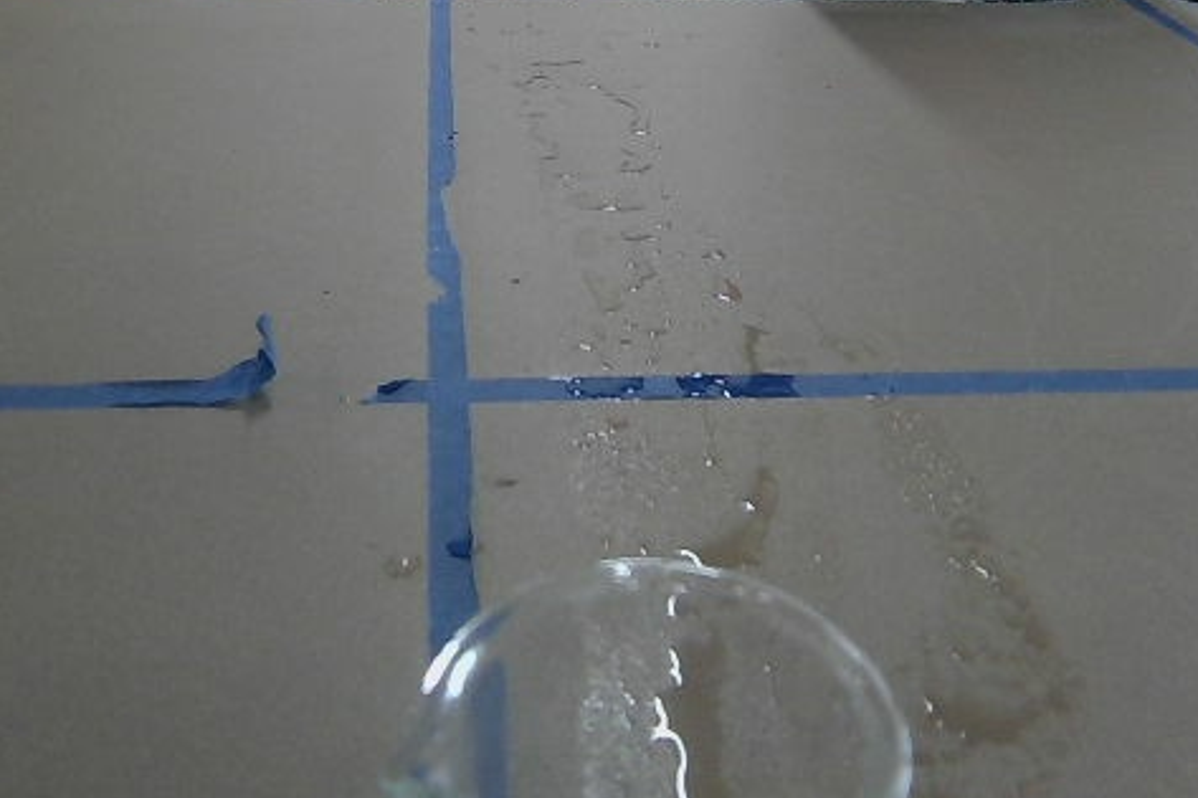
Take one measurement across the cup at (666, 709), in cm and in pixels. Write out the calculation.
True size ≈ 8.4 cm
Edges: (419, 709), (895, 709)
Size in the image = 895 − 419 = 476 px
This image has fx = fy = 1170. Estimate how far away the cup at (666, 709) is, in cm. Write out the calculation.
Distance = focal length × true size ÷ size in the image = 1170 × 8.4 ÷ 476 = 20.6 cm
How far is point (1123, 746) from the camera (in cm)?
20.1
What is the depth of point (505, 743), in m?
0.199
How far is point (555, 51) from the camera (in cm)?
55.9
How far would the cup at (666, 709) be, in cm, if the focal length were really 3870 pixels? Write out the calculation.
Distance = focal length × true size ÷ size in the image = 3870 × 8.4 ÷ 476 = 68.3 cm
